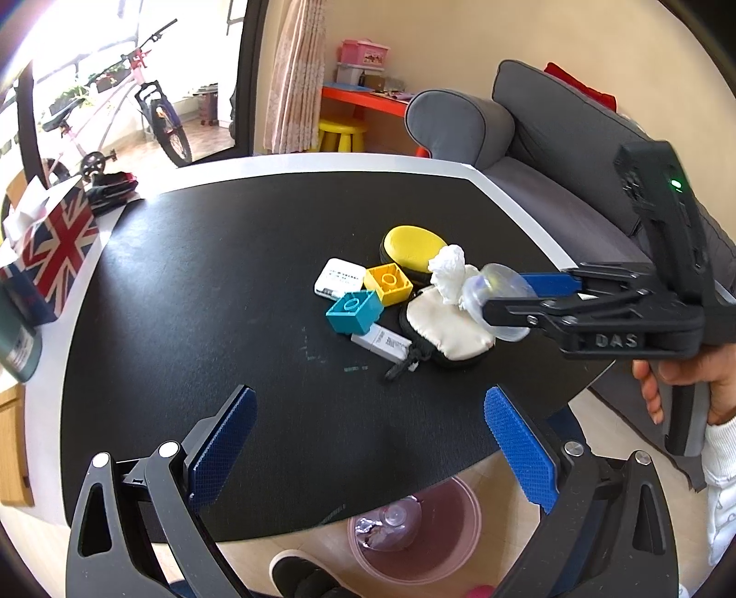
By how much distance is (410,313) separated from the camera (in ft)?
0.782

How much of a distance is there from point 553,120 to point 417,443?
1171 mm

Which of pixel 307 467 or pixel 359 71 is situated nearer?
pixel 307 467

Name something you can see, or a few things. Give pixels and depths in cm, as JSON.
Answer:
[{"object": "pink bin", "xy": [414, 534], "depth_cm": 46.3}, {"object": "white label strip", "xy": [382, 341], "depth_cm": 22.1}, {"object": "cream pouch", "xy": [444, 322], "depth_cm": 23.7}]

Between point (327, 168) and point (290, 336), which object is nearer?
point (290, 336)

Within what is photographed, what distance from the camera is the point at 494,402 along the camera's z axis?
0.101m

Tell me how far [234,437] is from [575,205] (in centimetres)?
106.2

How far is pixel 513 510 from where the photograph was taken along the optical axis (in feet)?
1.697

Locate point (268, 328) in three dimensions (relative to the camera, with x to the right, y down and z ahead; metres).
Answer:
(-0.083, 0.013, 0.219)

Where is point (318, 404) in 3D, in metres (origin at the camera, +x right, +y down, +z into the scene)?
(-0.037, 0.064, 0.189)

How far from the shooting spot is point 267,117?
3.503ft

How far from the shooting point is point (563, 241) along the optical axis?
0.544m

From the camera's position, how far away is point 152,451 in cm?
13.4

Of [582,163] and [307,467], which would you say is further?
[582,163]

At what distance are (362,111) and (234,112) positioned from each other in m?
0.740

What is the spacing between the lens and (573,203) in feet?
2.388

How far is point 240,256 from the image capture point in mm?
263

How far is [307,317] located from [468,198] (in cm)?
37.8
